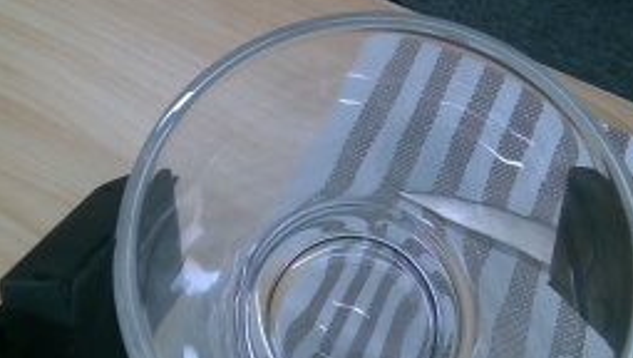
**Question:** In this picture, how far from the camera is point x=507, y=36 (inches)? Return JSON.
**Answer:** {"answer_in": 43.2}

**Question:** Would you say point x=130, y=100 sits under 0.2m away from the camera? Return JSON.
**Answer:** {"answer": false}

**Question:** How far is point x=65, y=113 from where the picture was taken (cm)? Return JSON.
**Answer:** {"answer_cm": 26.2}

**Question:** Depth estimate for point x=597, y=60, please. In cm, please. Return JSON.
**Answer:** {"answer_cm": 108.3}

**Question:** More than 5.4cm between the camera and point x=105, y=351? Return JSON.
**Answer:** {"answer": true}

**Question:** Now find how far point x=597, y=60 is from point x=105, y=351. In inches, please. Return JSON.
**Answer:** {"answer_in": 47.5}

